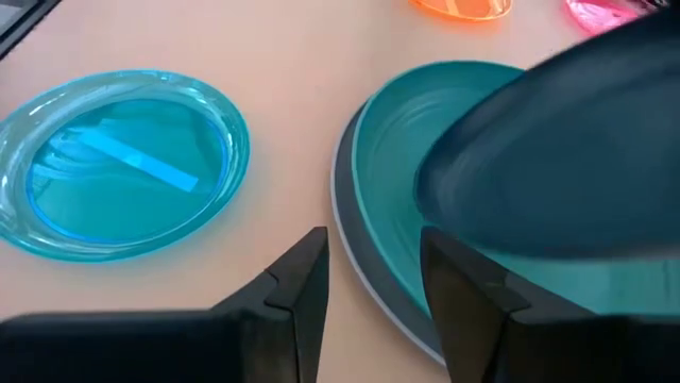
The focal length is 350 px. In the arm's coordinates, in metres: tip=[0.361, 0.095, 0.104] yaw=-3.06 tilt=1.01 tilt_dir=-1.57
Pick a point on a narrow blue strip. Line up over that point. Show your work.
Narrow blue strip: at (104, 144)
Where the gripper would land: (336, 337)
Error right in the image: about -0.165 m
Error up in the image: about 0.117 m
Image right, in the arm's axes = (cos(yaw), sin(yaw)) = (cos(-3.06), sin(-3.06)) = (-0.997, -0.082)
Image up, in the arm's axes = (-sin(yaw), cos(yaw)) = (0.082, -0.997)
Move = error right * image right + error up * image up = -0.165 * (-0.997, -0.082) + 0.117 * (0.082, -0.997) = (0.174, -0.103) m
Target = tip + move = (0.361, 0.095) + (0.174, -0.103) = (0.535, -0.008) m
Length of the move = sqrt(0.174^2 + (-0.103)^2) = 0.202 m
Lined up to begin with (within 0.02 m)? 0.202 >= 0.02, so no
